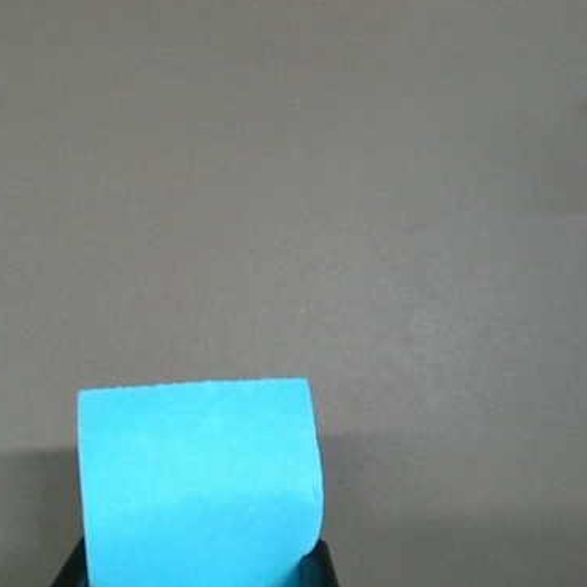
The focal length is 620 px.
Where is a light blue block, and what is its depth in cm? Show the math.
Position in the image: (202, 497)
Opposite edges: (84, 528), (321, 512)
Span in the image = sqrt((321 - 84)^2 + (528 - 512)^2) = 238 px
True span: about 5.3 cm
Distance from the camera = focal length * true span / span in the image = 620 * 5.3 / 238 = 13.8 cm
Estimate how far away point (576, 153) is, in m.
0.274
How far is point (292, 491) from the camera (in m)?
0.141
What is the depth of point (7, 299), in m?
0.225
